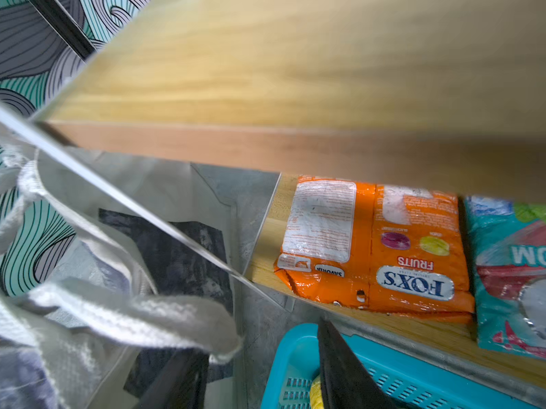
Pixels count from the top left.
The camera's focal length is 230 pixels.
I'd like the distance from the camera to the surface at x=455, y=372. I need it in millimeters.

194

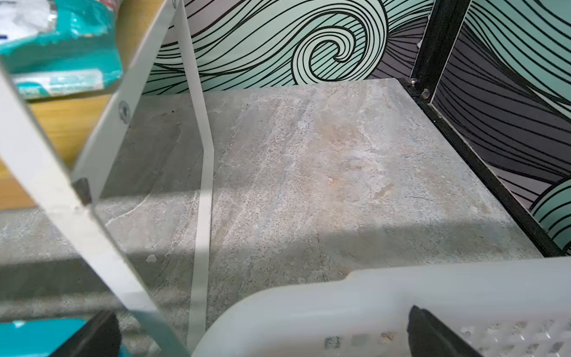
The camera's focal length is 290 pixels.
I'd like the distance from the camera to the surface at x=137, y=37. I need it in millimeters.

128

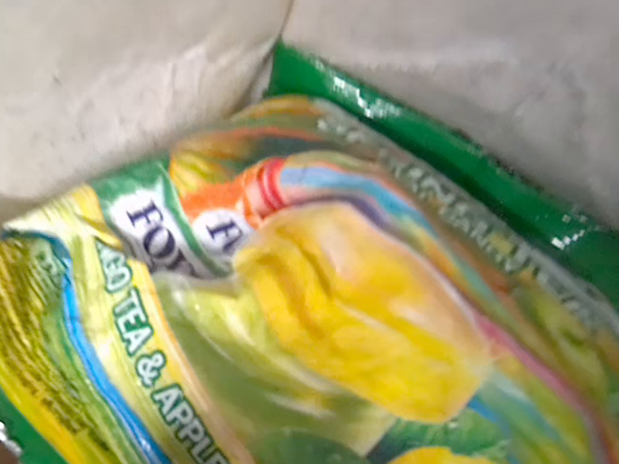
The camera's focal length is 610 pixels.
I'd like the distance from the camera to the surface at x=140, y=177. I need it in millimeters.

119

